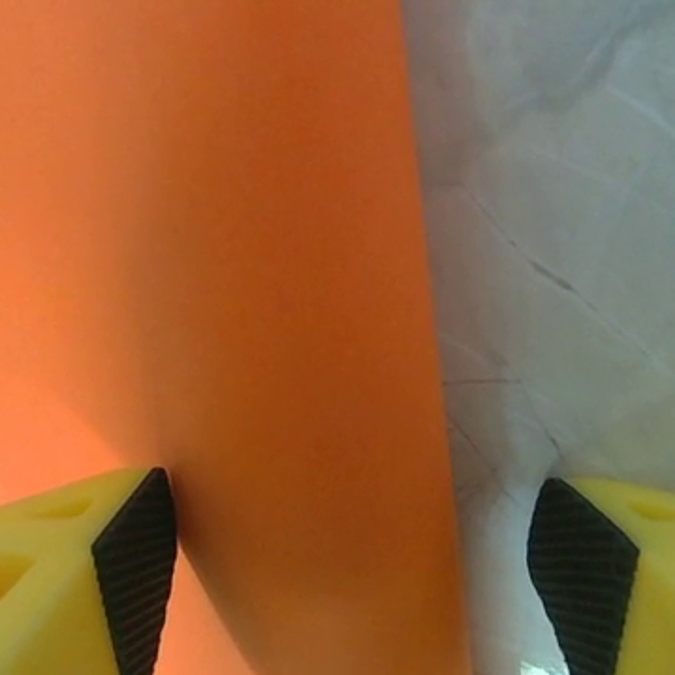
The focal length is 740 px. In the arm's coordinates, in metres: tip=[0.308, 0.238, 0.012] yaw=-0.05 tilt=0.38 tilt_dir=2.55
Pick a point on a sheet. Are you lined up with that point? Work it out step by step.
Sheet: pixel (155, 151)
Where the gripper would land: (364, 506)
Gap right in the image ≈ -0.023 m
Gap up in the image ≈ 0.044 m
Image right, in the arm's axes = (cos(yaw), sin(yaw)) = (cos(-0.05), sin(-0.05)) = (0.999, -0.050)
Image up, in the arm's axes = (-sin(yaw), cos(yaw)) = (0.050, 0.999)
Move = gap right × image right + gap up × image up = -0.023 × (0.999, -0.050) + 0.044 × (0.050, 0.999) = (-0.021, 0.045) m
Target = tip + move = (0.308, 0.238) + (-0.021, 0.045) = (0.287, 0.283) m
Distance to move = √((-0.021)² + 0.045²) = 0.050 m
Lined up (within 0.02 m)? 0.050 ≥ 0.02, so no
